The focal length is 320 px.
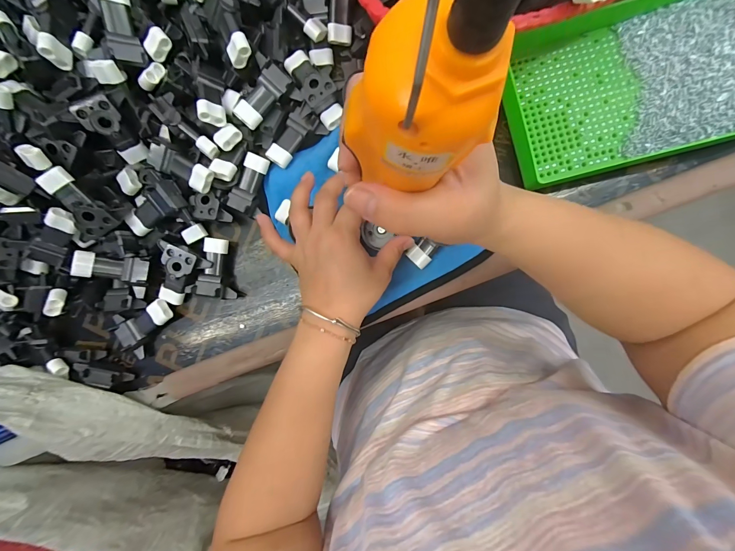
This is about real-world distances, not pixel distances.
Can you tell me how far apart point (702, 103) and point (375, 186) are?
1.222 feet

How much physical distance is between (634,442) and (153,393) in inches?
17.28

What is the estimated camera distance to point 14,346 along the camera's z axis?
1.108 feet

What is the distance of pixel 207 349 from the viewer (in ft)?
1.175

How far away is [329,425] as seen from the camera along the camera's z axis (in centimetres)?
28.3

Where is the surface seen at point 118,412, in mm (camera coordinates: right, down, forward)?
(-267, 147, 340)

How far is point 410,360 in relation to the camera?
0.352 m

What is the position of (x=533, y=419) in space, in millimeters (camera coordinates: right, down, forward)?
(118, 102, 225)

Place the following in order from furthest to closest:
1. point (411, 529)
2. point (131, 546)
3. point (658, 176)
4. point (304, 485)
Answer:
point (131, 546) → point (658, 176) → point (304, 485) → point (411, 529)

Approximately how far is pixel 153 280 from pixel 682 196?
555 millimetres

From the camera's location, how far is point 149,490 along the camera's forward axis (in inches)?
20.54

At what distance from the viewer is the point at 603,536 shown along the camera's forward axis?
15.9 cm

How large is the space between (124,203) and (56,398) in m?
0.211

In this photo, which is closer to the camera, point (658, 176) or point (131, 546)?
point (658, 176)

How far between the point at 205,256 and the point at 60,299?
0.475 ft

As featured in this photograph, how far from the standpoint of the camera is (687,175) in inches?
12.61

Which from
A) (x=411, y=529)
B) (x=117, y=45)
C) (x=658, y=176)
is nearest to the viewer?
(x=411, y=529)

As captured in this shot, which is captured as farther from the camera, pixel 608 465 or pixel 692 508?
pixel 608 465

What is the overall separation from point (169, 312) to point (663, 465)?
0.419m

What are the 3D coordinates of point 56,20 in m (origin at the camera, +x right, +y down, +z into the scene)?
(-0.279, -0.229, 0.285)

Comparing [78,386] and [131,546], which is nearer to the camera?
[78,386]

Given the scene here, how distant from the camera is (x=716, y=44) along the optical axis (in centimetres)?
29.9

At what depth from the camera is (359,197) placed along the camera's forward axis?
13.8 cm
